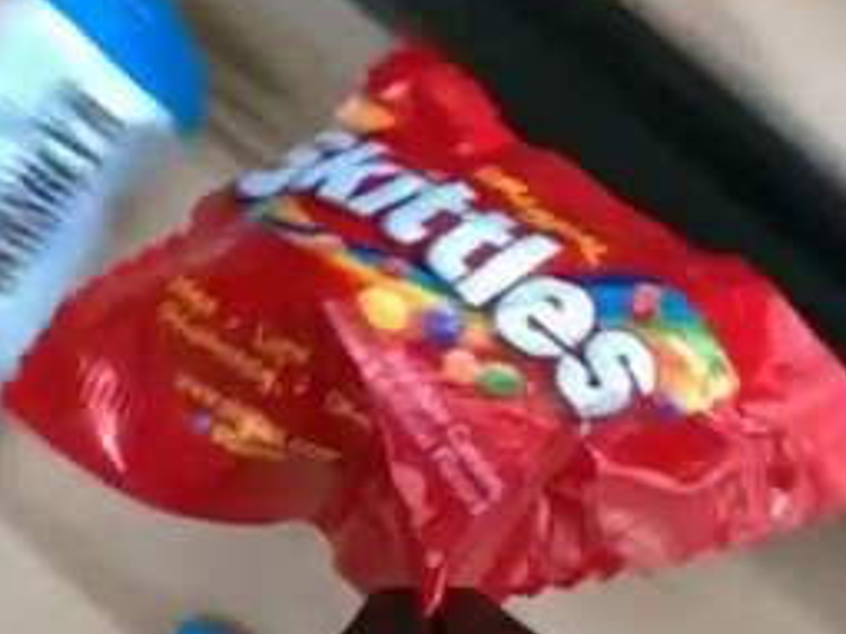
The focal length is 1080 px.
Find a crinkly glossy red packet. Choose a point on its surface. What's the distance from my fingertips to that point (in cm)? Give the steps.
Where the fingertips would meet: at (440, 633), depth ≈ 10.9 cm
Crinkly glossy red packet: at (466, 350), depth ≈ 10.9 cm
Forward = object depth - fingertip depth = 10.9 - 10.9 = 0.0 cm
Right of the fingertips ≈ 0.3 cm
Down from the fingertips ≈ -2.8 cm
Distance = sqrt(forward^2 + right^2 + down^2) = sqrt(0.0^2 + 0.3^2 + (-2.8)^2) = 2.8 cm
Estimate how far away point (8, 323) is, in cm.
15.5
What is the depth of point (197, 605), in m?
0.17
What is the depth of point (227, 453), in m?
0.12
